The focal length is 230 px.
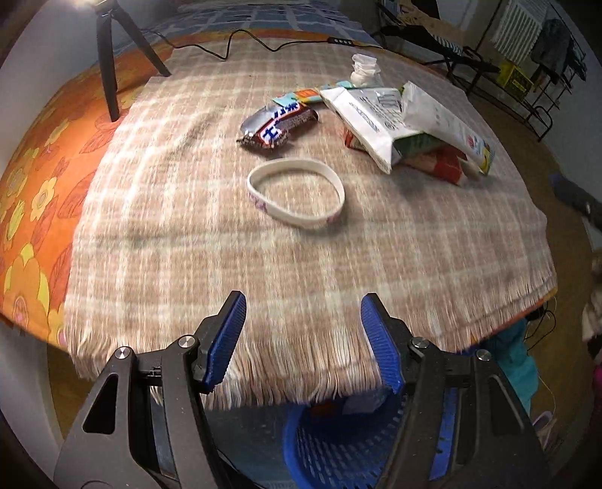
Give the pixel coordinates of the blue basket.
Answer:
(339, 448)

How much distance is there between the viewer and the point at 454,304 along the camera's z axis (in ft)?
0.526

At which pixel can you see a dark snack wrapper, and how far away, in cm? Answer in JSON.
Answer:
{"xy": [280, 126], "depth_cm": 18.9}

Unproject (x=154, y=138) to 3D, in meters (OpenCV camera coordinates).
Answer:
(-0.148, -0.100, 0.183)

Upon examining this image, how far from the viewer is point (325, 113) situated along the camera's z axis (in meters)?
0.225

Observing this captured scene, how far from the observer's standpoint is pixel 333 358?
0.134 meters

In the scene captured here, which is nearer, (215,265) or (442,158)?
(215,265)

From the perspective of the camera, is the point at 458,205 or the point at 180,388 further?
the point at 458,205

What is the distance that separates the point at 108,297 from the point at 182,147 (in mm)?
143

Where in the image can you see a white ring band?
(297, 198)

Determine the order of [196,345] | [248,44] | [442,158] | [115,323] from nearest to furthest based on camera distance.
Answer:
1. [196,345]
2. [115,323]
3. [442,158]
4. [248,44]

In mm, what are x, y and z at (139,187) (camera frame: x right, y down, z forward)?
(-138, -43, 160)

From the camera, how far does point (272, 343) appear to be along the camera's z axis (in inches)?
5.23

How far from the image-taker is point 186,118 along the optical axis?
0.652 feet

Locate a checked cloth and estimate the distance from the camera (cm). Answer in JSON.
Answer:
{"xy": [188, 233], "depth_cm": 15.1}

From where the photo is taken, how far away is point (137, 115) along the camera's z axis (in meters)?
0.198

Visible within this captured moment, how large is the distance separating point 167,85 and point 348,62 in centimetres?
28.9

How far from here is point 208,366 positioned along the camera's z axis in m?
0.065

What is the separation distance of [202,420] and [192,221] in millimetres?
138

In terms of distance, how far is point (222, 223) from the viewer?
15.8 centimetres

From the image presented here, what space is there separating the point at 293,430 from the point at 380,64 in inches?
21.63
